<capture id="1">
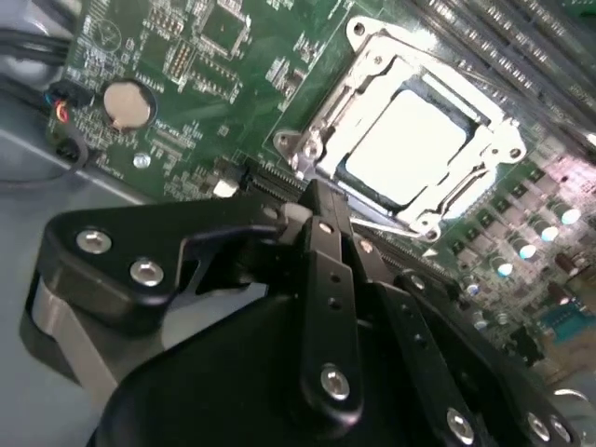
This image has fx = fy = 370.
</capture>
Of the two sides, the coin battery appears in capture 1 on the left.
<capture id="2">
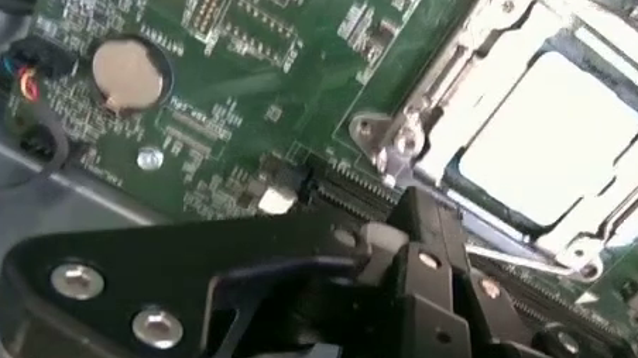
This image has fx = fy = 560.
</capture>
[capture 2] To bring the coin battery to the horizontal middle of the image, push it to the right.
